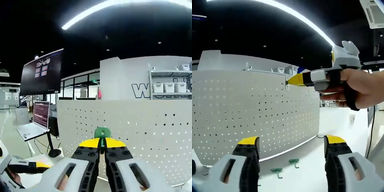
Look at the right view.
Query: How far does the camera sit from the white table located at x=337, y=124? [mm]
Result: 683 millimeters
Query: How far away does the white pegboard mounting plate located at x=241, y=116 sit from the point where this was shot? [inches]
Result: 10.0 inches
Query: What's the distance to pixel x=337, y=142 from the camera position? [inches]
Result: 3.0 inches
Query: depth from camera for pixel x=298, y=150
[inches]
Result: 14.4 inches
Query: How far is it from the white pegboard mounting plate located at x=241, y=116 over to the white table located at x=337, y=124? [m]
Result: 0.796 meters
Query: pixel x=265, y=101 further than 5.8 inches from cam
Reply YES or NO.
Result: YES
